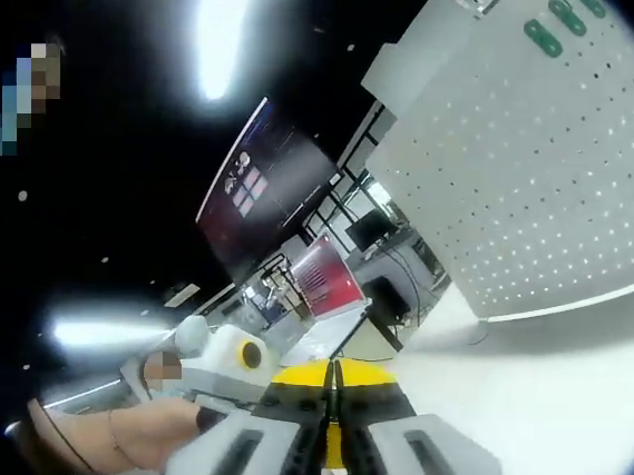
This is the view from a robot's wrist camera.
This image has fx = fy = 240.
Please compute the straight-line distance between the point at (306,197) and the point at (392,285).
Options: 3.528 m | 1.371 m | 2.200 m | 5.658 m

2.200 m

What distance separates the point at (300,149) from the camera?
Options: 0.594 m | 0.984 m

0.594 m

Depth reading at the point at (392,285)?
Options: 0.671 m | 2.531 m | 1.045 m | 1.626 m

2.531 m

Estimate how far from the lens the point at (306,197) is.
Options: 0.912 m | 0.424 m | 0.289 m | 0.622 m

0.622 m

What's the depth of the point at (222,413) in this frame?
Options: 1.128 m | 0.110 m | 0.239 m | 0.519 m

0.110 m

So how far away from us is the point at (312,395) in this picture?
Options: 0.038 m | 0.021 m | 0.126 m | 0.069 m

0.069 m

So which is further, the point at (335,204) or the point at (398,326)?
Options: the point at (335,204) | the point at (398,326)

the point at (335,204)

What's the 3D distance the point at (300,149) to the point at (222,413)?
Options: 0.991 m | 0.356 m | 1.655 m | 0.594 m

0.594 m

